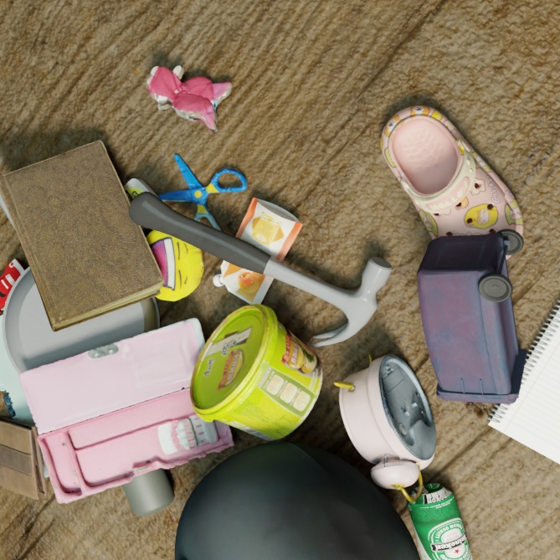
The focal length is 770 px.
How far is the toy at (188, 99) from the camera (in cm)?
93.6
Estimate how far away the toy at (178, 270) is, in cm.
96.6
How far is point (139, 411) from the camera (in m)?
0.928
